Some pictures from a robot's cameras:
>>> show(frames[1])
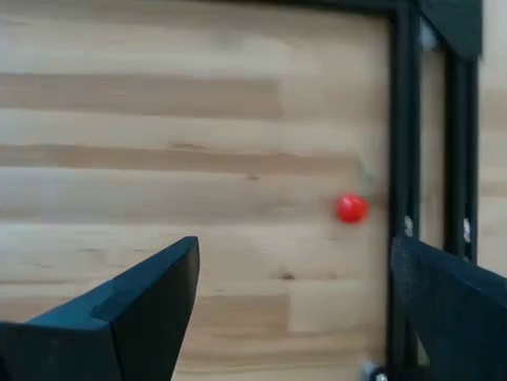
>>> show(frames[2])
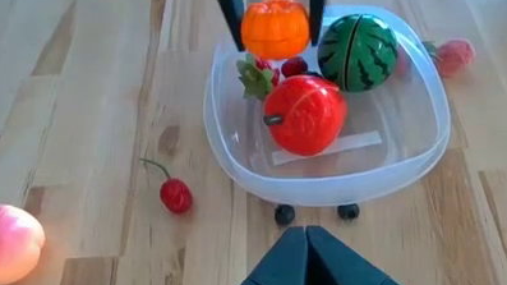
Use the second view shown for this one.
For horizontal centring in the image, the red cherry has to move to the right.
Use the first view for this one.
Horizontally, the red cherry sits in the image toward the right.
